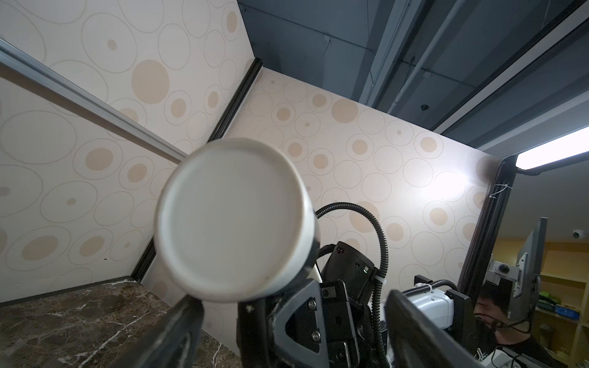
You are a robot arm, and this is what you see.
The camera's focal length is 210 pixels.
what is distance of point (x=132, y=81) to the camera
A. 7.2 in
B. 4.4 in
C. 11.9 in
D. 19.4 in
D.
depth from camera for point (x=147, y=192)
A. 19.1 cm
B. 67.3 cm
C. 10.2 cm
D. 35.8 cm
B.
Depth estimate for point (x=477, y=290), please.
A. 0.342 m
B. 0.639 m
B.
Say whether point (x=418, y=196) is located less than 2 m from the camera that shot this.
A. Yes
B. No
A.
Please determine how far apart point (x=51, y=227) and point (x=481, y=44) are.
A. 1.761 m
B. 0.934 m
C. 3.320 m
C.
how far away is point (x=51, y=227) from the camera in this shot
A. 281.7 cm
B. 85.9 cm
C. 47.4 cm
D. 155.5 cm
C.
